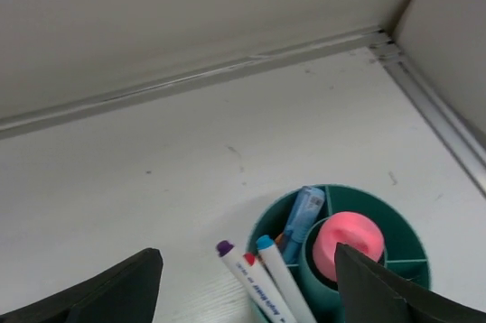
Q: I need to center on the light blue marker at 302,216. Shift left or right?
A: right
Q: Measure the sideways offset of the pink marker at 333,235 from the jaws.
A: 5.3cm right
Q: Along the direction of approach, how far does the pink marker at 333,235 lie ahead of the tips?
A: 5.3cm
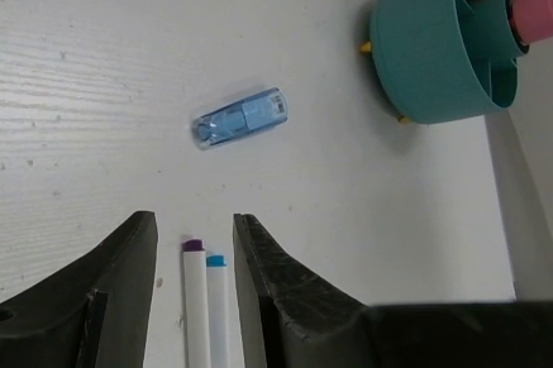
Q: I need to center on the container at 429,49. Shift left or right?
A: right
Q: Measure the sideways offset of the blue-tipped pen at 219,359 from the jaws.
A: 1.0cm right
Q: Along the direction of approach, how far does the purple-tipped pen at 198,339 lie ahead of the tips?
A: 2.4cm
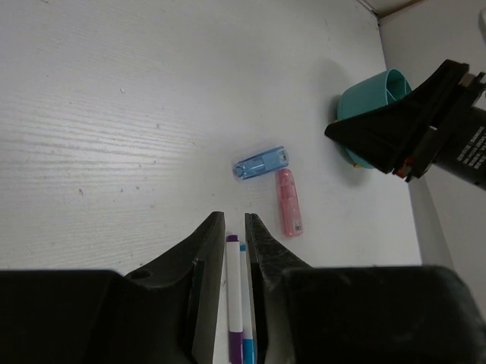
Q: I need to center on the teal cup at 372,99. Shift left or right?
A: right
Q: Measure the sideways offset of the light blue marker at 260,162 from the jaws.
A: 2.3cm right
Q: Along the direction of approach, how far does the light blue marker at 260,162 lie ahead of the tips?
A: 15.2cm
